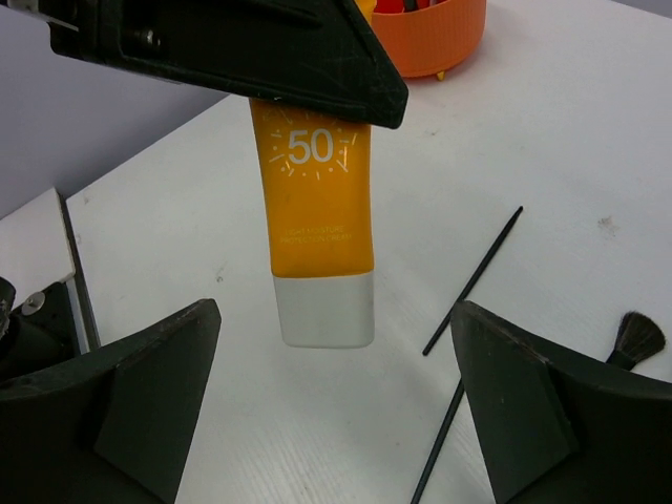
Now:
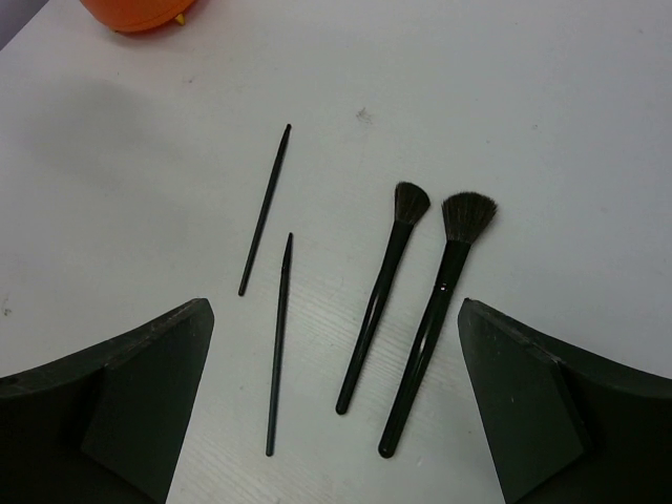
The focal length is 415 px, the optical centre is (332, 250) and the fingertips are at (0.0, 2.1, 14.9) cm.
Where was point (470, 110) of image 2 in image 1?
out of view
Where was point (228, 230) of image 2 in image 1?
[430, 287]
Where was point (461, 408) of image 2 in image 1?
out of view
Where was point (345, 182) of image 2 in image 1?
[567, 286]
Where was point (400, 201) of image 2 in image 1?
[629, 332]
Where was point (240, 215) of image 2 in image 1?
[446, 278]
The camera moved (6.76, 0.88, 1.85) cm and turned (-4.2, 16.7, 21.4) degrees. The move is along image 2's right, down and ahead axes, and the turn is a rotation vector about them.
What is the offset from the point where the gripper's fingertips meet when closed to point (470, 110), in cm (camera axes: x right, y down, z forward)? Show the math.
Same point in image 1: out of view, so can't triangulate
Estimated depth ≈ 34.4 cm
Right of the camera ≈ 11.6 cm
Down from the camera ≈ -11.7 cm
From the fingertips = (right, down, depth) − fingertips = (11.6, -11.7, 34.4) − (0.0, 2.1, 14.9) = (11.6, -13.8, 19.5) cm
If I closed now, would that point be between the fingertips? no
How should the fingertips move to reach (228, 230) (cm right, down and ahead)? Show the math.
Same point in image 1: (430, 287)
Lens distortion: small
With the camera's turn undone = (430, 287) rotated by (4.2, -16.7, -21.4) degrees = (311, 241)
Shift in x = 311 − 228 = 83 px
Pixels from centre = 311 − 332 = -21 px
Depth = (focal length × move right − pixels from centre × move ahead) ÷ shift = (415 × 6.76 − (-21) × 1.85) ÷ 83 = (2805.4 − (-38.85)) ÷ 83 = 2844.25 ÷ 83 = 34.3 cm
Right of the camera = (x − centre x) × depth ÷ focal length = (228 − 332) × 34.3 ÷ 415 = -8.6 cm
Down from the camera = (y − centre y) × depth ÷ focal length = (230 − 250) × 34.3 ÷ 415 = -1.7 cm
From the fingertips = (right, down, depth) − fingertips = (-8.6, -1.7, 34.3) − (0.0, 2.1, 14.9) = (-8.6, -3.8, 19.4) cm
If I closed now, would that point be between the fingertips? no
